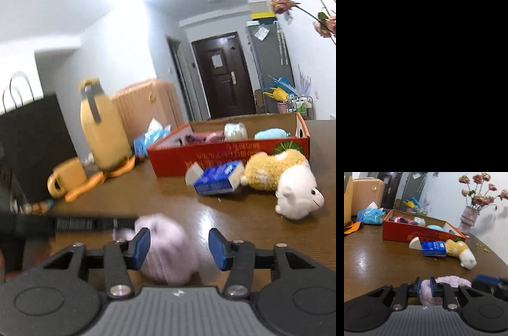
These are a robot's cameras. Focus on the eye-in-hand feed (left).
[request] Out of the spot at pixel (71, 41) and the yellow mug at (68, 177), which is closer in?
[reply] yellow mug at (68, 177)
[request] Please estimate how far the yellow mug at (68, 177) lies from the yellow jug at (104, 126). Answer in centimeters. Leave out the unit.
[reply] 20.2
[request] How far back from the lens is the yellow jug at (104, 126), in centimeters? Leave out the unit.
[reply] 62.7
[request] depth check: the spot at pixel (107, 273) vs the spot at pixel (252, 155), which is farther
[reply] spot at pixel (252, 155)
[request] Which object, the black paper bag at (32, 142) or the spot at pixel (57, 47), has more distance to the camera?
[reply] spot at pixel (57, 47)
